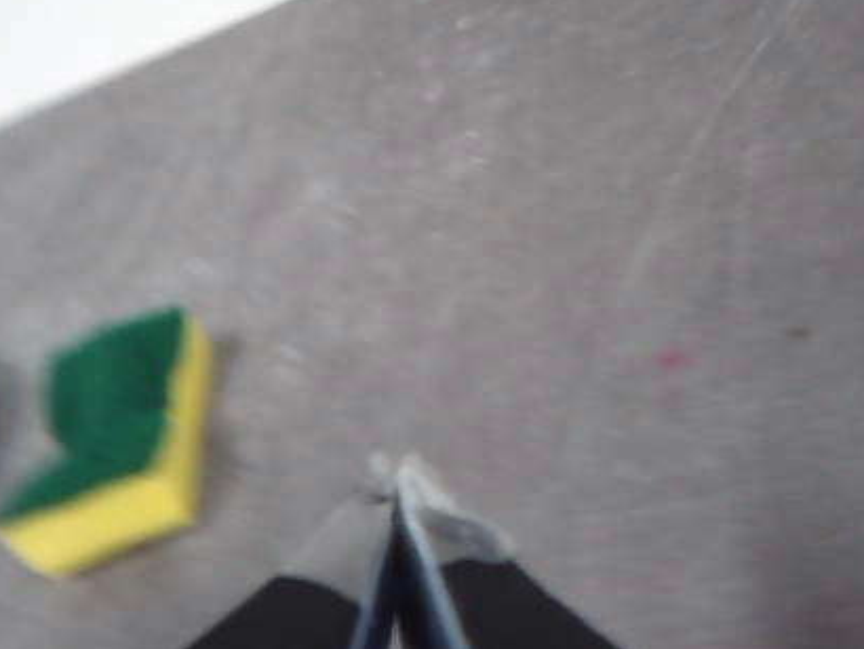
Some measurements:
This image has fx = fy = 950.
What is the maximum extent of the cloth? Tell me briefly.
Taking its longest dimension, the cloth measures about 110 millimetres.
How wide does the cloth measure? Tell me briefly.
To fit around the cloth, the fingers should spread 64 millimetres.
